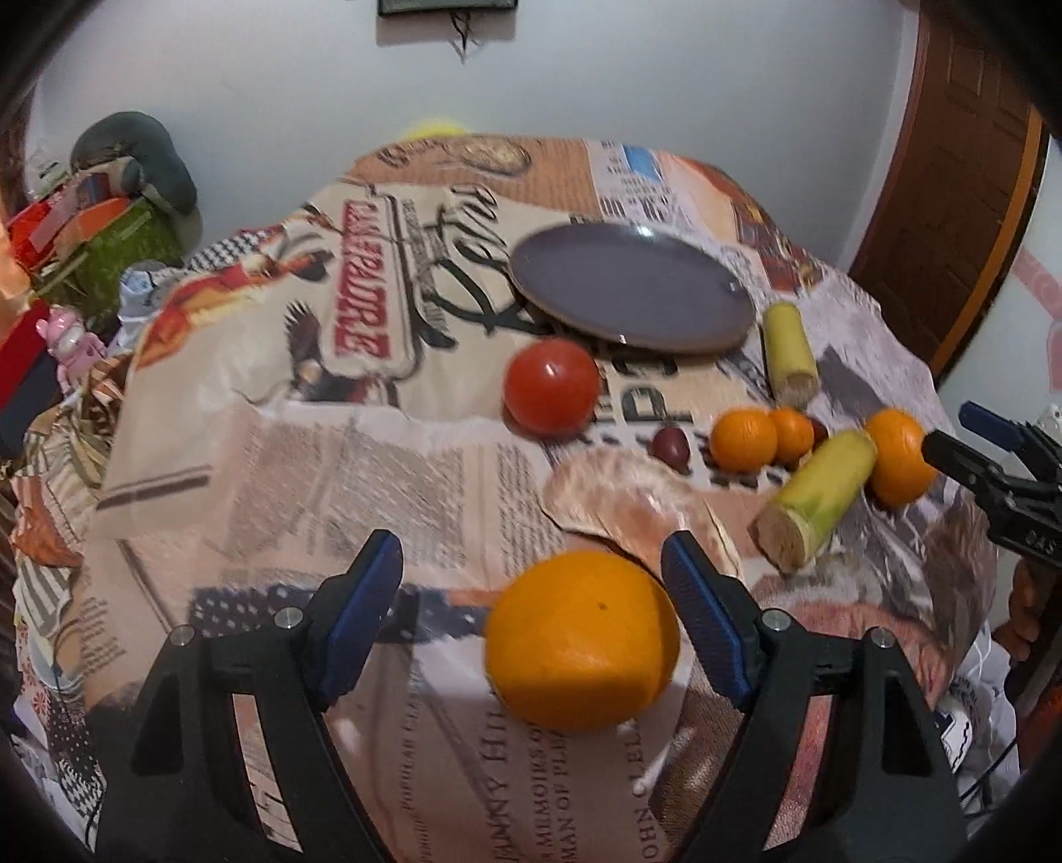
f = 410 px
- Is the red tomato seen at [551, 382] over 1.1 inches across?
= Yes.
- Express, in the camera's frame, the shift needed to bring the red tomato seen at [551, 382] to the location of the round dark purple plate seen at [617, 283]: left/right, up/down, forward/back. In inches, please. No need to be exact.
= 2 right, 4 up, 5 forward
